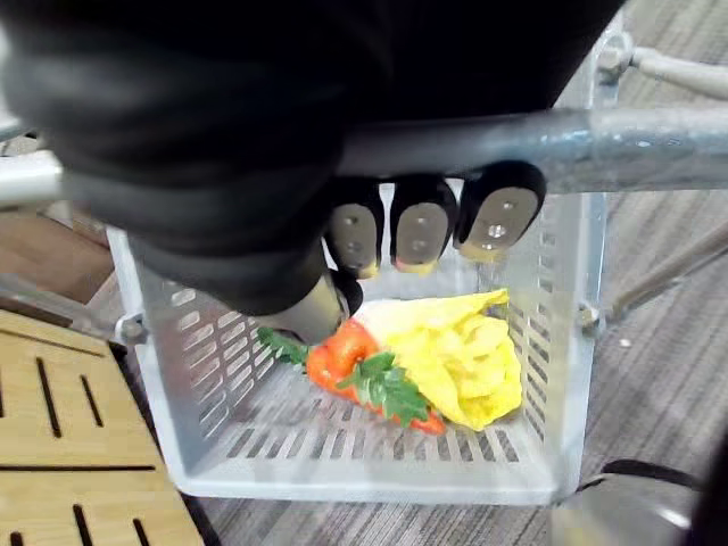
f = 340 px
[request] How far into the scene is the spot at pixel <491, 258>, counting from the camera? A rough figure will do.
[reply] 4 inches
[request] How far away from the viewer does the spot at pixel <531, 337> sit? A rough figure will do.
[reply] 10 inches
[request] Point to the basket, then give the depth in inches.
[reply] <206, 377>, 11 inches
